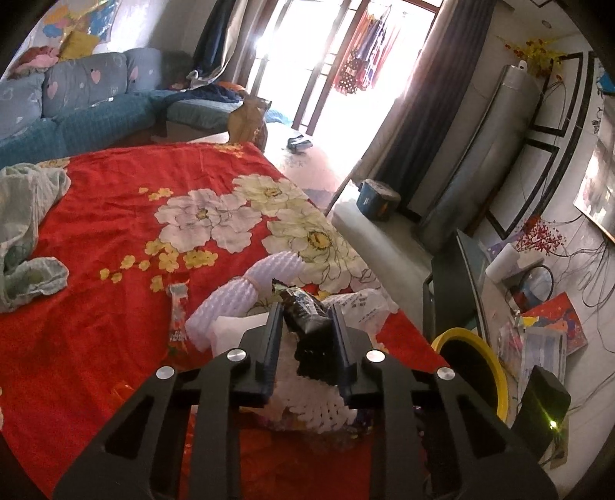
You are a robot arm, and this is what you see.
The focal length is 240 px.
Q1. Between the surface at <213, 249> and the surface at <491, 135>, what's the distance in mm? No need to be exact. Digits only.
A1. 1904

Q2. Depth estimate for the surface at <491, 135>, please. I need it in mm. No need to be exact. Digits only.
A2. 1159

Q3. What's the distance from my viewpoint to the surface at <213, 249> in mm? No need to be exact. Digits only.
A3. 288

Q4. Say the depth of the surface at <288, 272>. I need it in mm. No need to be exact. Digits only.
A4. 262

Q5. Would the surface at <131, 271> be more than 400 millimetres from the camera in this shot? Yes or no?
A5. no

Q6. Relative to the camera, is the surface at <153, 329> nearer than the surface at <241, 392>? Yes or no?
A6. no

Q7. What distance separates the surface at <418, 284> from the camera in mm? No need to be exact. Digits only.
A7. 1401

